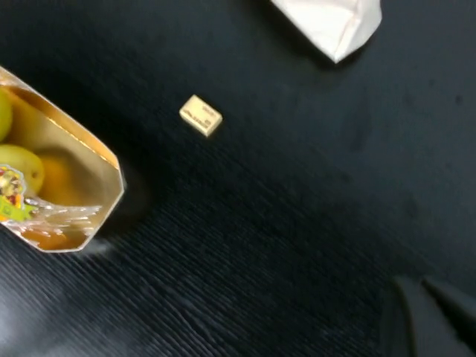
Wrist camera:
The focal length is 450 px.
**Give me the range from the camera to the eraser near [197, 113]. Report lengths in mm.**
427 mm

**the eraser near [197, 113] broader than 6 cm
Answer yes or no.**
no

